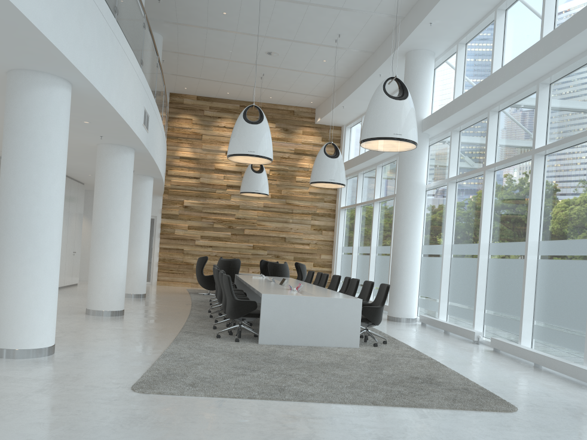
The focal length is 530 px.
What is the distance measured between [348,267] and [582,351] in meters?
11.6

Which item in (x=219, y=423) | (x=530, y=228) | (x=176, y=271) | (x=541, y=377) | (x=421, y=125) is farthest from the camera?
(x=176, y=271)

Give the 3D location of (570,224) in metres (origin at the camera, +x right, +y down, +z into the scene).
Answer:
(3.85, 0.07, 7.35)

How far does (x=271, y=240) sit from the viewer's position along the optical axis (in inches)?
746

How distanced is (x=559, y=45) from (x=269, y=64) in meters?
9.51

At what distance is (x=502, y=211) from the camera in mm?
9319

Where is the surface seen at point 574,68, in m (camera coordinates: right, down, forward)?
(3.94, -2.12, 7.60)

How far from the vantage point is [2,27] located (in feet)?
15.6

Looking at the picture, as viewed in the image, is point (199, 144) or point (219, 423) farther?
point (199, 144)

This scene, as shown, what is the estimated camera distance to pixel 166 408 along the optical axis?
13.8ft

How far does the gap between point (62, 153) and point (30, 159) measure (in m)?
0.36

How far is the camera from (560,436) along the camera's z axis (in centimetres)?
412

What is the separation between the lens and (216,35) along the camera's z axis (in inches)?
538

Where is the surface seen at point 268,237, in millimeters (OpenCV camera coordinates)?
(-907, 626, 18952)

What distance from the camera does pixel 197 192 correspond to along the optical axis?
735 inches

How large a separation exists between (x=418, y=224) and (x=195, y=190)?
927 cm

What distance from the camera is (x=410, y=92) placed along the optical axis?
1220 centimetres

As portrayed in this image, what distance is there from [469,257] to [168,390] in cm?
737

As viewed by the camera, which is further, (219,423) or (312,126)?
(312,126)

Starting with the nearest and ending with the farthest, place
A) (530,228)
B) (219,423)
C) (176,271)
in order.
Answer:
(219,423) < (530,228) < (176,271)

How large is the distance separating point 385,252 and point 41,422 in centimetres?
1236

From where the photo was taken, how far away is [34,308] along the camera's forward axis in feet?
18.8
